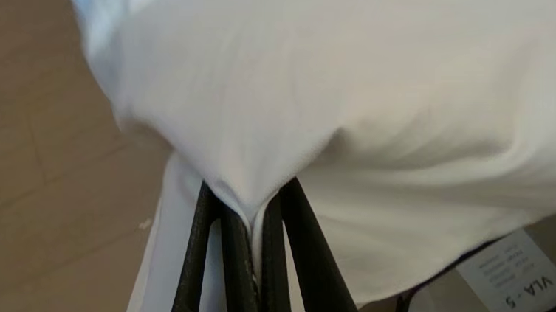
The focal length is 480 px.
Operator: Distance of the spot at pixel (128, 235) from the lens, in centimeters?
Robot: 98.5 centimeters
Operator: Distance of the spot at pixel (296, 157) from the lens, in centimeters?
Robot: 11.1 centimeters
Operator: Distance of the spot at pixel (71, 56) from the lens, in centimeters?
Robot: 119.7 centimeters
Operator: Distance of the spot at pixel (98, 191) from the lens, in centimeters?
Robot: 103.4 centimeters
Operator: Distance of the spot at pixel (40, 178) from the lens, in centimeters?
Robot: 106.2 centimeters
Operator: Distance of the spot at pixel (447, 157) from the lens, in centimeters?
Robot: 13.8 centimeters
